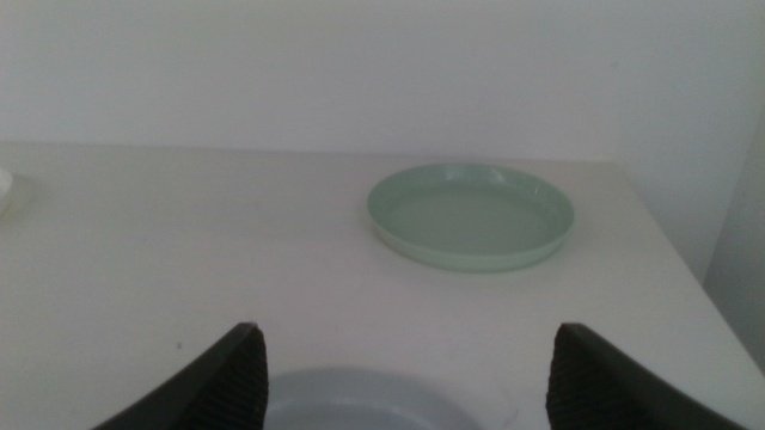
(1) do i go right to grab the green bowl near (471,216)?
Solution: Yes
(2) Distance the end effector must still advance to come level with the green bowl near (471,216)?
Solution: 374 mm more.
